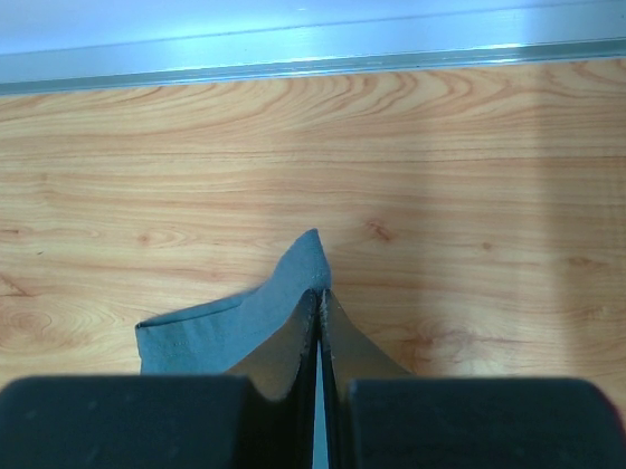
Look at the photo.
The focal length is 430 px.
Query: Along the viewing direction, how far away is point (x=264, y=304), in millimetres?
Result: 246 millimetres.
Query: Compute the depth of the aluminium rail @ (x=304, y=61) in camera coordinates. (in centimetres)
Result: 26.2 centimetres.
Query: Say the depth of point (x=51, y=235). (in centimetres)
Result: 29.5 centimetres.
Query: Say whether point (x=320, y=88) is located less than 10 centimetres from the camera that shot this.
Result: Nope.
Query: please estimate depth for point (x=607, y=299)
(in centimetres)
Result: 20.8 centimetres.
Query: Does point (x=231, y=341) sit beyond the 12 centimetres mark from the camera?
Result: Yep.
